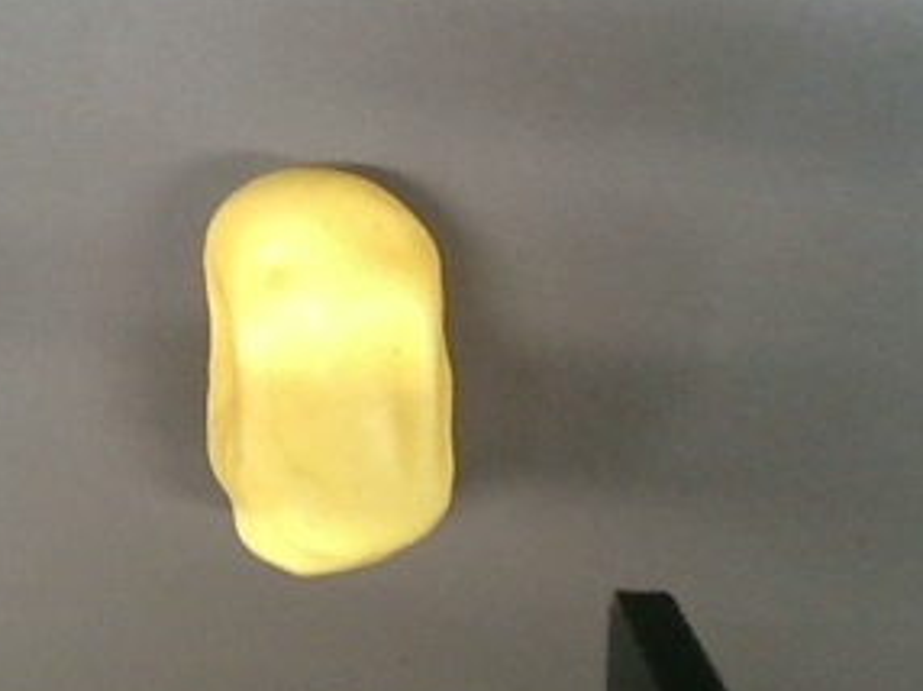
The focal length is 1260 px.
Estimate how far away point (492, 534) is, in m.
0.314
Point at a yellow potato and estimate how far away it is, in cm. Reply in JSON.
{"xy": [321, 269], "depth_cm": 25.8}
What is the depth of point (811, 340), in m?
0.297
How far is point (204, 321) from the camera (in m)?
0.305
